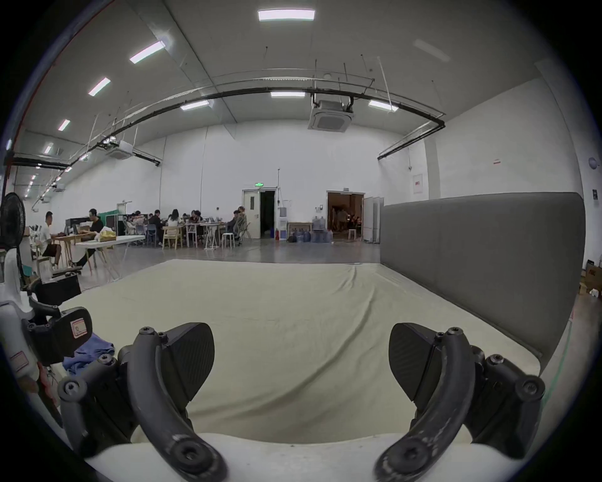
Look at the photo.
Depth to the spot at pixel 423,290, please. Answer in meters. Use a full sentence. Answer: Measured from the camera, the spot at pixel 423,290 is 0.83 m away.
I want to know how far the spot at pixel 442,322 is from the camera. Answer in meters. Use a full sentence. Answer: The distance between the lens and the spot at pixel 442,322 is 0.51 m.
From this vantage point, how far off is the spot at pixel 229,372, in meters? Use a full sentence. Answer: In this image, the depth of the spot at pixel 229,372 is roughly 0.35 m.
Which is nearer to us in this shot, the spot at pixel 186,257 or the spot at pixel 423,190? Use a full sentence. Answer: In this photo, of the spot at pixel 186,257 and the spot at pixel 423,190, the one closer to the camera is the spot at pixel 186,257.
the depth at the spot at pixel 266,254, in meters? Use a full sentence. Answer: The z-distance from the camera to the spot at pixel 266,254 is 4.55 m.
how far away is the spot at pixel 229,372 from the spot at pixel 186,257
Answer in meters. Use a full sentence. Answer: The 3D distance between the spot at pixel 186,257 and the spot at pixel 229,372 comes to 4.26 m.
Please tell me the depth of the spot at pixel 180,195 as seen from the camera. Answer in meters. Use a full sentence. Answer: The depth of the spot at pixel 180,195 is 6.84 m.
